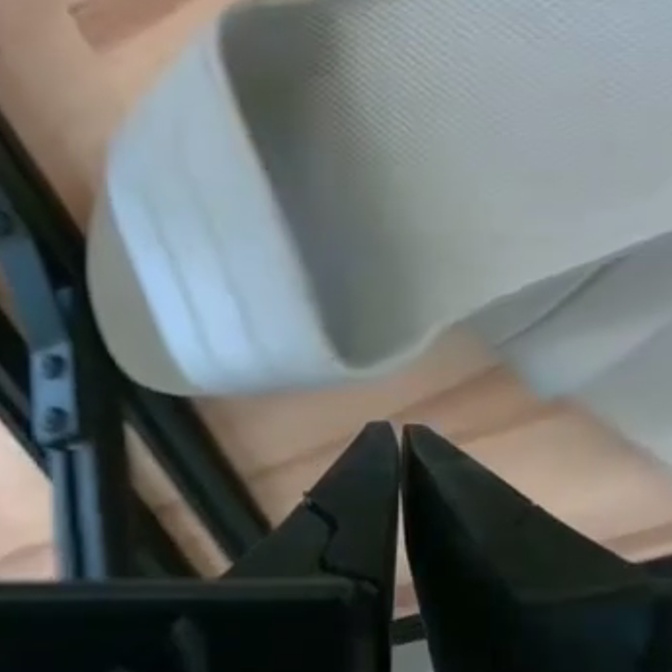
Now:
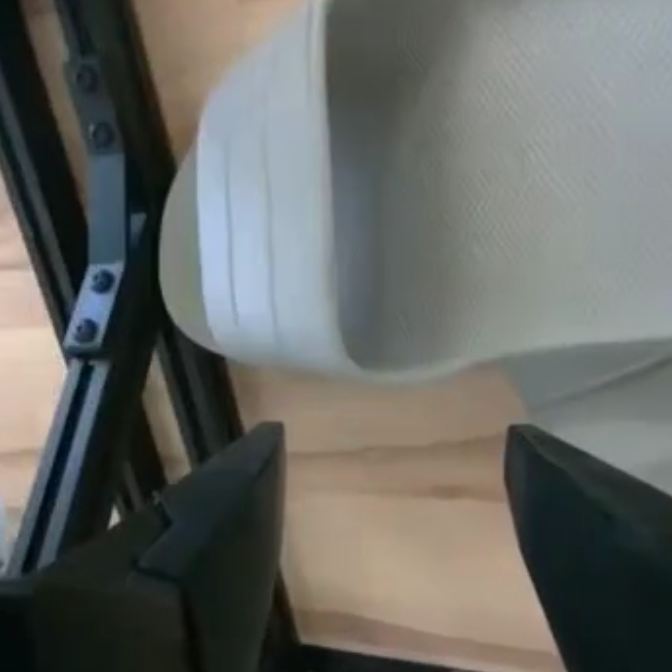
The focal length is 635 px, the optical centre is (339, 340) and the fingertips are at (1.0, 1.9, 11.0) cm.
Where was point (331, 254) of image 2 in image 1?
[302, 276]
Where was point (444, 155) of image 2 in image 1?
[358, 153]
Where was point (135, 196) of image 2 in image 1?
[54, 272]
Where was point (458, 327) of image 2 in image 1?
[423, 301]
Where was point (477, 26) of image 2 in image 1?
[349, 32]
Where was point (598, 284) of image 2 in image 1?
[528, 227]
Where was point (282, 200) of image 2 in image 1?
[232, 236]
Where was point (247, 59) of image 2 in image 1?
[142, 112]
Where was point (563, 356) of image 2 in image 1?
[519, 297]
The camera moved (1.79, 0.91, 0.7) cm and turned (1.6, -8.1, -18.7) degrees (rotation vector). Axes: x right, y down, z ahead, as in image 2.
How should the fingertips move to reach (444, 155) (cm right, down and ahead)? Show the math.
Same point in image 1: (358, 153)
Lens distortion: small
Without the rotation = (358, 153) rotated by (-1.6, 8.1, 18.7) degrees = (504, 199)
Parallax in x = 504 − 444 = 60 px
Pixels from centre = 504 − 339 = 165 px
Depth = (focal length × move right − pixels from centre × move ahead) ÷ parallax = (635 × 1.79 − 165 × 0.7) ÷ 60 = (1136.65 − 115.5) ÷ 60 = 1021.15 ÷ 60 = 17.0 cm
Right of the camera = (x − centre x) × depth ÷ focal length = (444 − 339) × 17.0 ÷ 635 = 2.8 cm
Down from the camera = (y − centre y) × depth ÷ focal length = (155 − 340) × 17.0 ÷ 635 = -5.0 cm
From the fingertips = (right, down, depth) − fingertips = (2.8, -5.0, 17.0) − (1.0, 1.9, 11.0) = (1.8, -6.9, 6.0) cm
If I closed now, would that point be between the fingertips? no
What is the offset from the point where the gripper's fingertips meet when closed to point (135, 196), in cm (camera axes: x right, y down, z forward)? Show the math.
Same point in image 1: (54, 272)
Lens distortion: small
Without the rotation = (54, 272) rotated by (-1.6, 8.1, 18.7) degrees = (187, 223)
Parallax in x = 187 − 135 = 52 px
Pixels from centre = 187 − 339 = -152 px
Depth = (focal length × move right − pixels from centre × move ahead) ÷ parallax = (635 × 1.79 − (-152) × 0.7) ÷ 52 = (1136.65 − (-106.4)) ÷ 52 = 1243.05 ÷ 52 = 23.9 cm
Right of the camera = (x − centre x) × depth ÷ focal length = (135 − 339) × 23.9 ÷ 635 = -7.7 cm
Down from the camera = (y − centre y) × depth ÷ focal length = (196 − 340) × 23.9 ÷ 635 = -5.4 cm
From the fingertips = (right, down, depth) − fingertips = (-7.7, -5.4, 23.9) − (1.0, 1.9, 11.0) = (-8.7, -7.3, 12.9) cm
If I closed now, would that point be between the fingertips? no
